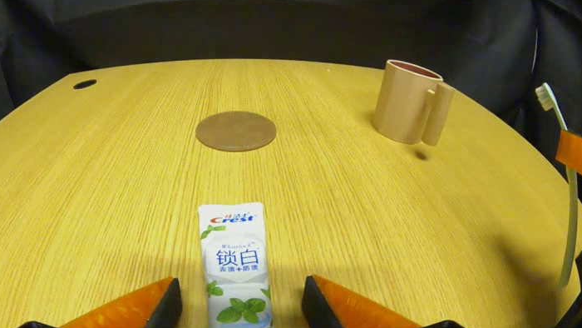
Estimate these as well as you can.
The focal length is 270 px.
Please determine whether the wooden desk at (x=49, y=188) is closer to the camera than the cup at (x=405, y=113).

Yes

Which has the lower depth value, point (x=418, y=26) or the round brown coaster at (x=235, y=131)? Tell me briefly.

Should be the round brown coaster at (x=235, y=131).

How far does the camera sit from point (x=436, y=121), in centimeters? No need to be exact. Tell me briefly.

About 25 centimeters from the camera.

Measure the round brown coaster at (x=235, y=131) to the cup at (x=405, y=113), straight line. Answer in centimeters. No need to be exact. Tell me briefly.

Close to 19 centimeters.

